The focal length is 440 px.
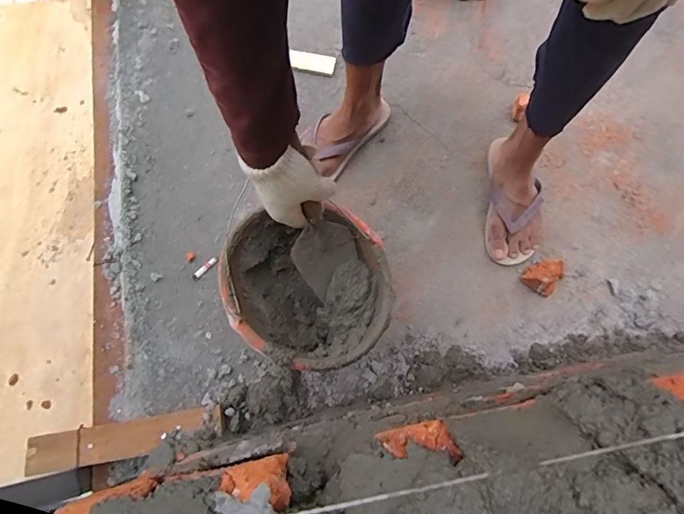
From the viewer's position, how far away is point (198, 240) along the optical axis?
31.47 inches

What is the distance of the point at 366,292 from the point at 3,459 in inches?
59.00

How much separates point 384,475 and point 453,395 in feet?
1.741

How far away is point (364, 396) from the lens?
718 mm

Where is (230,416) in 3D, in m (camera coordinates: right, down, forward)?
(-0.173, 0.248, 0.684)

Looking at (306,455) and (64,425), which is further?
(64,425)

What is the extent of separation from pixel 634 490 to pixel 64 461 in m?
0.721

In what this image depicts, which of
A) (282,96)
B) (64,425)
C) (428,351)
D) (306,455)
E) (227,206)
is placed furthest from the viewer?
(64,425)

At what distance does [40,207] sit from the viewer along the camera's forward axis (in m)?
1.866

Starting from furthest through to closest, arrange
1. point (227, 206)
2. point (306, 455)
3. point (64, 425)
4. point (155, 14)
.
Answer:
point (64, 425), point (155, 14), point (227, 206), point (306, 455)

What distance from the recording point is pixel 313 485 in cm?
24.9

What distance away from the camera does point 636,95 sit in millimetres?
902

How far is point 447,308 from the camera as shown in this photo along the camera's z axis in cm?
77.1

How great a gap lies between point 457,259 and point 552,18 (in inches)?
23.64

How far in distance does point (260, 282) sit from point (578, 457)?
531 mm

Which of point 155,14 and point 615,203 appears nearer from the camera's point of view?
point 615,203

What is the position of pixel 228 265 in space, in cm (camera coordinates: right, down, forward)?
(-15.7, 1.2, 61.1)

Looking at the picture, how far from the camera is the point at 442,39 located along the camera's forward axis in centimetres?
95.3

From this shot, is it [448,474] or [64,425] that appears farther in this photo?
[64,425]

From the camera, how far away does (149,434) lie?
66.3cm

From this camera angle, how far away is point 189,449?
2.116 feet

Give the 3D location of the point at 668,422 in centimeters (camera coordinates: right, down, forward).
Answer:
(15.7, 8.0, 21.1)

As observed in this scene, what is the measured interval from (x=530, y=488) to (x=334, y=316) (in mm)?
464
